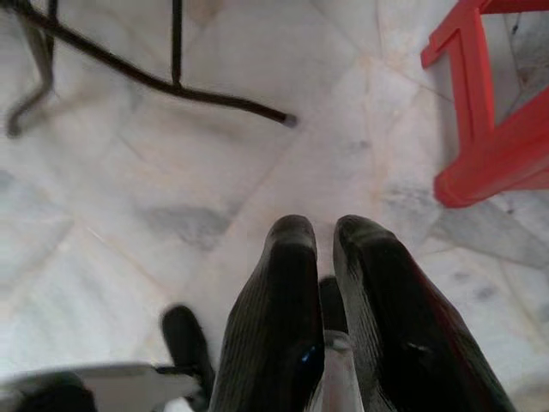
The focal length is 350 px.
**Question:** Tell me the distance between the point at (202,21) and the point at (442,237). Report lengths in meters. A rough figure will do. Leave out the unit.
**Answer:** 0.67

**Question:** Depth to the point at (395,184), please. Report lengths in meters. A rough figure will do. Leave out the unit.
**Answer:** 0.64

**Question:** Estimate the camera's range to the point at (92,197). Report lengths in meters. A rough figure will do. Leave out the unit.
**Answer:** 0.70

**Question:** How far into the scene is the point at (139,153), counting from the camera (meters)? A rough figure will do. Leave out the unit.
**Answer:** 0.71

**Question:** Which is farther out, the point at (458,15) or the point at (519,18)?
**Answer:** point at (519,18)

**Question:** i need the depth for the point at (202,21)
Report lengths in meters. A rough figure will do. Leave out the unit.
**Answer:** 0.76

